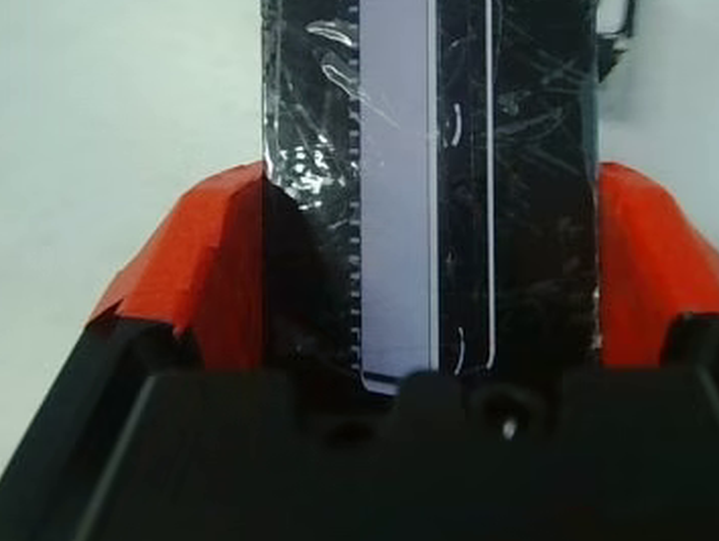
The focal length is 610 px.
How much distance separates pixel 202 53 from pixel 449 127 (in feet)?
0.343

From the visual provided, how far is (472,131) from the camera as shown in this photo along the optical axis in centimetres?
10.8

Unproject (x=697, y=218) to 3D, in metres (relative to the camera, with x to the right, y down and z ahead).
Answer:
(0.090, -0.014, 0.155)

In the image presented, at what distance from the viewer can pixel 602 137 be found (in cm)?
16.3

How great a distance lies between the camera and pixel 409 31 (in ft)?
0.361

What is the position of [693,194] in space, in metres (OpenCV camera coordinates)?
(0.090, -0.020, 0.156)

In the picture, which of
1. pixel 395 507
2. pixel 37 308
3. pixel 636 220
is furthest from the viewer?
pixel 37 308

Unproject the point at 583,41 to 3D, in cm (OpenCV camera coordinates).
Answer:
(4.0, -4.1, 10.4)

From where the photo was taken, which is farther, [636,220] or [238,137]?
[238,137]

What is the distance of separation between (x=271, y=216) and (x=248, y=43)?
8.7 centimetres

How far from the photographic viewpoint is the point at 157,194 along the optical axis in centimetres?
17.3

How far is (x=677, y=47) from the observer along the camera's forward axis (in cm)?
16.7

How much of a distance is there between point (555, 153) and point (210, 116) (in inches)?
4.27

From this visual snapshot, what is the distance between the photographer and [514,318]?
106 millimetres

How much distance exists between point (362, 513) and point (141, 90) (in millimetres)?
163

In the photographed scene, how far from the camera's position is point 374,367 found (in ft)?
0.363

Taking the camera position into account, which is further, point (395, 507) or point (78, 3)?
point (78, 3)

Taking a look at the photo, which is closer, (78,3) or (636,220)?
(636,220)

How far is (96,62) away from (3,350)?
8.5cm

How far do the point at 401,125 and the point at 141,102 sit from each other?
0.102 meters

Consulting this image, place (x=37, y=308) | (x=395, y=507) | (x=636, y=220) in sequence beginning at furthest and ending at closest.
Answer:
(x=37, y=308)
(x=636, y=220)
(x=395, y=507)

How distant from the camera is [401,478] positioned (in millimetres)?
51

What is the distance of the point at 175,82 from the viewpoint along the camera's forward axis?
0.182 m
